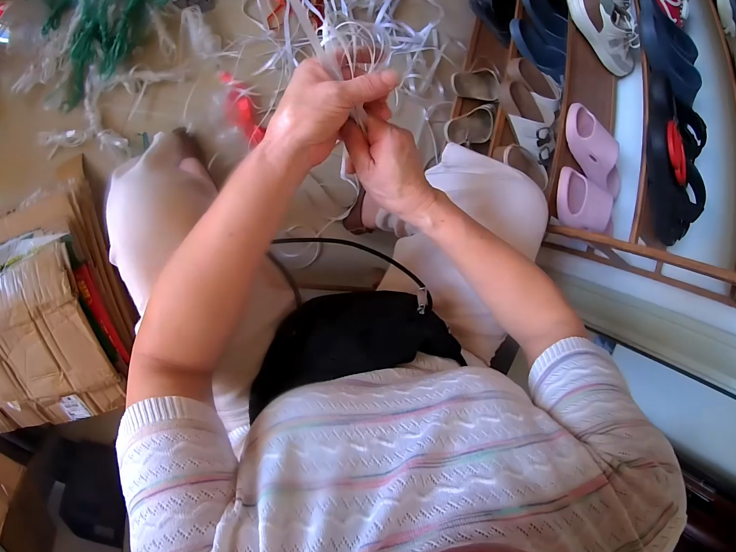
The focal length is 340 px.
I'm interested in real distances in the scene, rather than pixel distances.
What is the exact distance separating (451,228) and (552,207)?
320mm

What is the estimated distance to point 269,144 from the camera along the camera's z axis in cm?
22.1

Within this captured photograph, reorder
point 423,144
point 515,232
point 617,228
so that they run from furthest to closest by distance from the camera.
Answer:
point 423,144 > point 617,228 > point 515,232

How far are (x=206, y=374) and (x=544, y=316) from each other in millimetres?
311

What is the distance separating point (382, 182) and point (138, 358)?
0.249 m

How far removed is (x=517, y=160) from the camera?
617mm

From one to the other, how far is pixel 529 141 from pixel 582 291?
1.140ft

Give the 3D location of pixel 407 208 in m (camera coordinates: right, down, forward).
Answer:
(0.035, -0.059, 0.289)

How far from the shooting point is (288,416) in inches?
8.74

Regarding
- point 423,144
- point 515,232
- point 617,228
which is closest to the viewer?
point 515,232

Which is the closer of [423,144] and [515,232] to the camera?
[515,232]

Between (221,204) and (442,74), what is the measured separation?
77.8 centimetres

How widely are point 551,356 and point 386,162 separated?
8.87 inches

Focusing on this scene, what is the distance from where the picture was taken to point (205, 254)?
223mm

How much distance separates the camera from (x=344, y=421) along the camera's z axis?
0.219 m

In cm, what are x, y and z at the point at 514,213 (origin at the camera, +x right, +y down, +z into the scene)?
(19.9, -8.0, 41.3)

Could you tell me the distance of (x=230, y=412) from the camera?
0.315 m

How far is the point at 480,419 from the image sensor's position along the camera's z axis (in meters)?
0.213

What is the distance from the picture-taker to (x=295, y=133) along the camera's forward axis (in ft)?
0.715

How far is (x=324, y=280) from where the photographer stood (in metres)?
0.872

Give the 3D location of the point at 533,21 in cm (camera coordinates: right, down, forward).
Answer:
(42.3, -60.2, 56.1)

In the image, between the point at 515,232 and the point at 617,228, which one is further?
the point at 617,228
